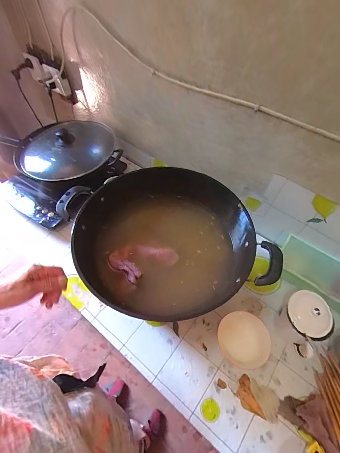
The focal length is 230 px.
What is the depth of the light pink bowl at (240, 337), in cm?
54.3
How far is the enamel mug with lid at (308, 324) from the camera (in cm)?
53.1
